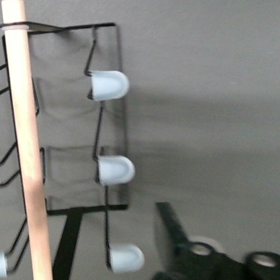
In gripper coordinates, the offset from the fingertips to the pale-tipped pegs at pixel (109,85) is 1 inch right, 3 inches up and 2 inches forward.
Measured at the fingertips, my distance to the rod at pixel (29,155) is 2 inches.
